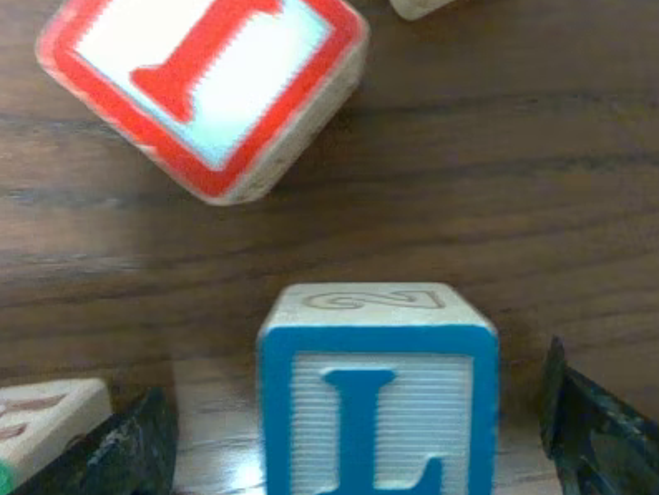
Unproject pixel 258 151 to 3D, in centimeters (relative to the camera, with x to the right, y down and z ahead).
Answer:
(-0.9, -1.2, 6.7)

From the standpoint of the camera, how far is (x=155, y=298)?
0.100 metres

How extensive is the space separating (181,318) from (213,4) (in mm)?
57

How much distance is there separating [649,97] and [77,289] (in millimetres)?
110

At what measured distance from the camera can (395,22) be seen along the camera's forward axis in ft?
0.310

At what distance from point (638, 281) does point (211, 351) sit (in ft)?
0.264

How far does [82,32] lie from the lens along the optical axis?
6.6 cm

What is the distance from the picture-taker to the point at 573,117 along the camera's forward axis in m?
0.096

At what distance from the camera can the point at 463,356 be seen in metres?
0.067

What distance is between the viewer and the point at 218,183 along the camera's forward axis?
0.068m

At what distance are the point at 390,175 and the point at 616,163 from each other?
42 mm

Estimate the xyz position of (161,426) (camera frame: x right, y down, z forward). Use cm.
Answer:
(-2.6, 2.7, 8.4)

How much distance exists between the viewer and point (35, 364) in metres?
0.102

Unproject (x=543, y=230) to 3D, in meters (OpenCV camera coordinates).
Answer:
(0.039, -0.003, 0.098)

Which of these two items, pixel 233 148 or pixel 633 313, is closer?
pixel 233 148

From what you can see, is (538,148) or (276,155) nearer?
(276,155)

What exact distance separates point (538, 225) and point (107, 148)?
8.0 cm

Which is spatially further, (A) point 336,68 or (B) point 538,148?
(B) point 538,148

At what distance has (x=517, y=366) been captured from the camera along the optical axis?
10.0 centimetres

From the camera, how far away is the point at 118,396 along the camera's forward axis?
10.2 cm

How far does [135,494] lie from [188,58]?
0.200ft
